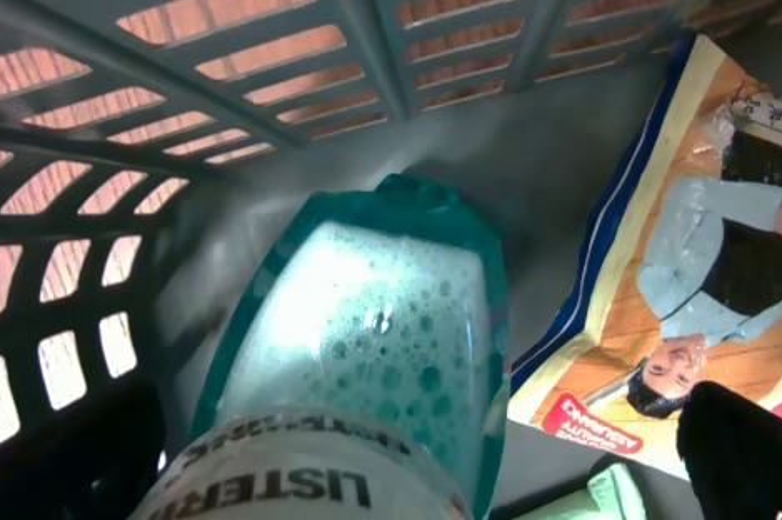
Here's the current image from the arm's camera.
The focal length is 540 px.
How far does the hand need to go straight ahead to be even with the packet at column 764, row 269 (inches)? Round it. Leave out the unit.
2

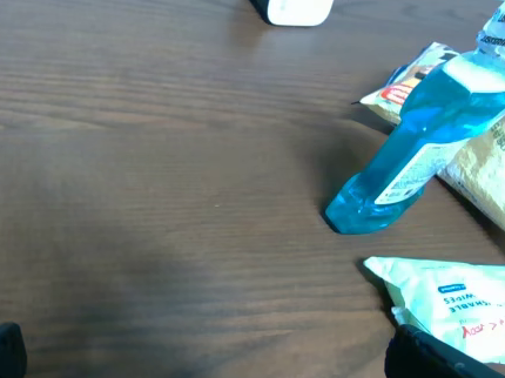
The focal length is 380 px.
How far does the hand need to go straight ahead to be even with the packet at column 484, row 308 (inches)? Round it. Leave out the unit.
4

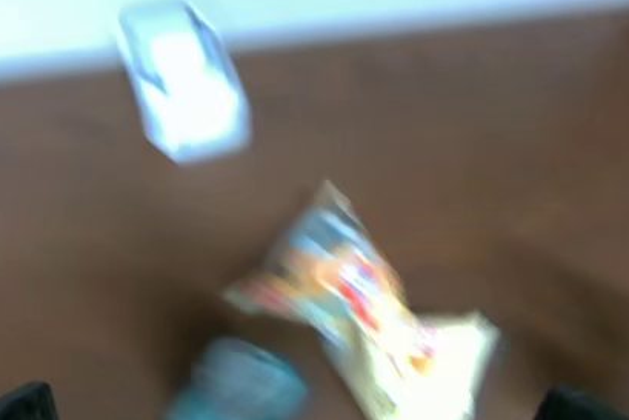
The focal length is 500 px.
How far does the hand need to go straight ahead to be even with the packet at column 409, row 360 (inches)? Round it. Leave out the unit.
8

